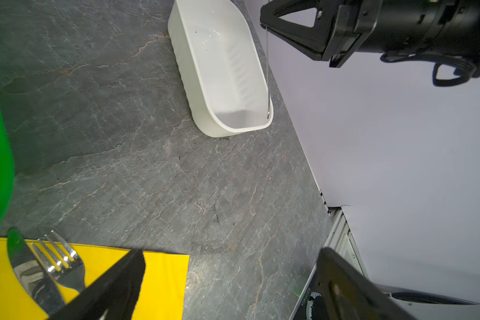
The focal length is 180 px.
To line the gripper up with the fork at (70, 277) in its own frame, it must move 94 mm down.
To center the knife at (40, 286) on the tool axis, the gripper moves 173 mm left and 88 mm down.
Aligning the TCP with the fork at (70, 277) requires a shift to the left.
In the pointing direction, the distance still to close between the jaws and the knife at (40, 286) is 41 mm.
